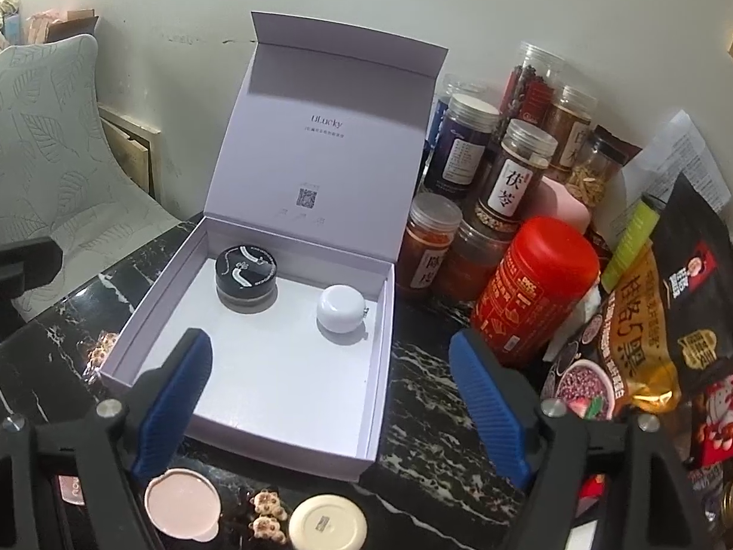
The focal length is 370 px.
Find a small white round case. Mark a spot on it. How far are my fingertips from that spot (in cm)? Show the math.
Where the fingertips would meet: at (333, 334), depth ≈ 12.9 cm
Small white round case: at (343, 315), depth ≈ 35.4 cm
Ahead = object depth − fingertip depth = 35.4 − 12.9 = 22.5 cm
Right of the fingertips ≈ 1.1 cm
Down from the fingertips ≈ 4.4 cm
Total distance = √(ahead² + right² + down²) = √(22.5² + 1.1² + 4.4²) = 23.0 cm
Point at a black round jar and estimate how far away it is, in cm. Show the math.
Position in the image: (247, 277)
Edges: (215, 275), (275, 275)
Size in the image = 275 − 215 = 60 px
True size ≈ 6.3 cm
Distance from the camera = focal length × true size ÷ size in the image = 370 × 6.3 ÷ 60 = 38.9 cm
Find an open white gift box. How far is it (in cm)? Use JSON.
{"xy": [382, 393], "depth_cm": 27.3}
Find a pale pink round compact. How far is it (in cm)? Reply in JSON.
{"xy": [183, 503], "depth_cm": 19.9}
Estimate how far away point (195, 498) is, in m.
0.205
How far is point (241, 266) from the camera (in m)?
0.381
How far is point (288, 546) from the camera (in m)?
0.196
